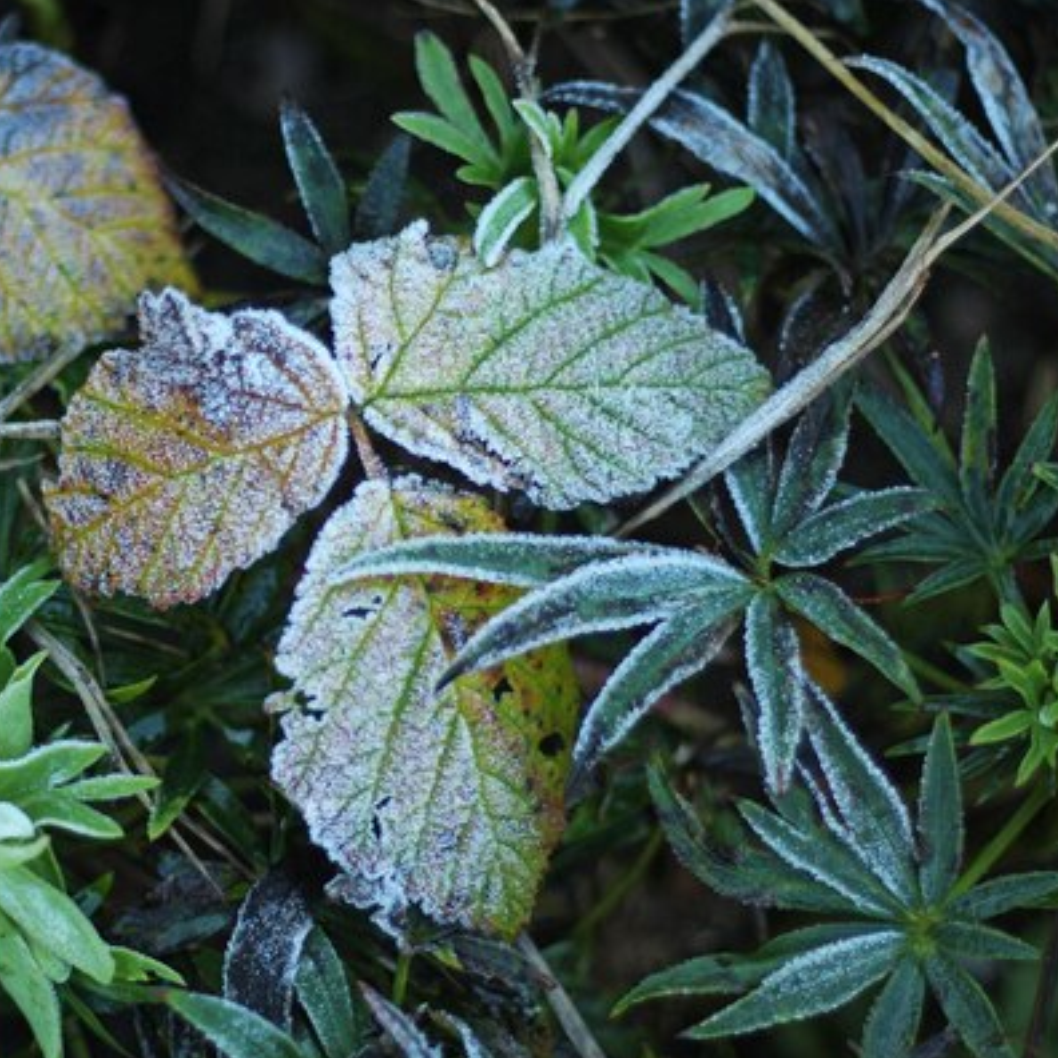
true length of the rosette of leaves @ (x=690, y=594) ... 0.071 meters
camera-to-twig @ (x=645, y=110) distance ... 0.337 meters
